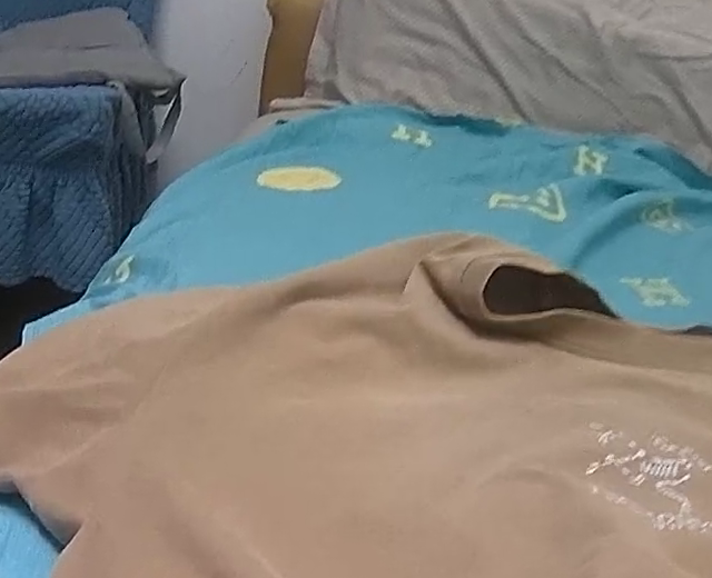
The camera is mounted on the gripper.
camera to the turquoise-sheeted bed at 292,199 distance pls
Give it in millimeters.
640 mm

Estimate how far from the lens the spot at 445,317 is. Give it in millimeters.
406 mm

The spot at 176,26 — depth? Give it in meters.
1.218 m

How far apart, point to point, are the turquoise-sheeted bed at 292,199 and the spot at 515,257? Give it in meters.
0.261 m

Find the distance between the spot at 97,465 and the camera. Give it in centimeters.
28.3 cm

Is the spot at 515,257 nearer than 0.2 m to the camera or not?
no

